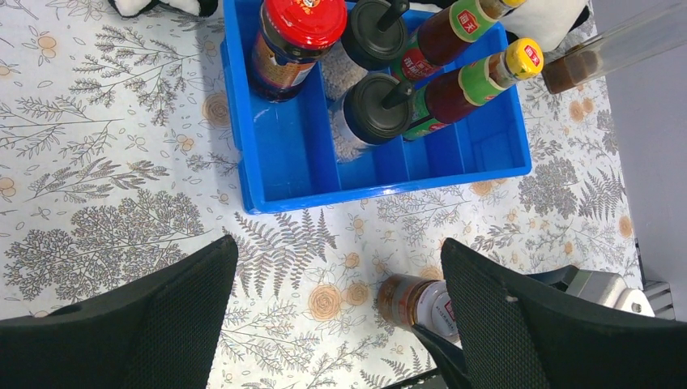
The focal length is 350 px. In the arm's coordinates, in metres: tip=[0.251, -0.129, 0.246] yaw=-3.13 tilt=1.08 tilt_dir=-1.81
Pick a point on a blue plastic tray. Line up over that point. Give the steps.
Blue plastic tray: at (294, 178)
Going straight down, the gripper lands at: (247, 246)
Error right in the picture ≈ 0.048 m
Error up in the picture ≈ 0.075 m
Picture right, in the arm's axes = (cos(yaw), sin(yaw)) = (cos(-3.13), sin(-3.13)) = (-1.000, -0.012)
Picture up, in the arm's axes = (-sin(yaw), cos(yaw)) = (0.012, -1.000)
Move = error right × picture right + error up × picture up = 0.048 × (-1.000, -0.012) + 0.075 × (0.012, -1.000) = (-0.047, -0.076) m
New position = tip + move = (0.251, -0.129) + (-0.047, -0.076) = (0.204, -0.205) m
Distance to move = √((-0.047)² + (-0.076)²) = 0.089 m
Lined up before moving (within 0.02 m)? 0.089 ≥ 0.02, so no
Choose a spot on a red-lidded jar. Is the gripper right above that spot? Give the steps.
Red-lidded jar: at (301, 23)
Going straight down, the gripper lands at: (247, 246)
Error right in the picture ≈ 0.009 m
Error up in the picture ≈ 0.165 m
Picture right, in the arm's axes = (cos(yaw), sin(yaw)) = (cos(-3.13), sin(-3.13)) = (-1.000, -0.012)
Picture up, in the arm's axes = (-sin(yaw), cos(yaw)) = (0.012, -1.000)
Move = error right × picture right + error up × picture up = 0.009 × (-1.000, -0.012) + 0.165 × (0.012, -1.000) = (-0.007, -0.165) m
New position = tip + move = (0.251, -0.129) + (-0.007, -0.165) = (0.244, -0.294) m
Distance to move = √((-0.007)² + (-0.165)²) = 0.165 m
Lined up (within 0.02 m)? 0.165 ≥ 0.02, so no
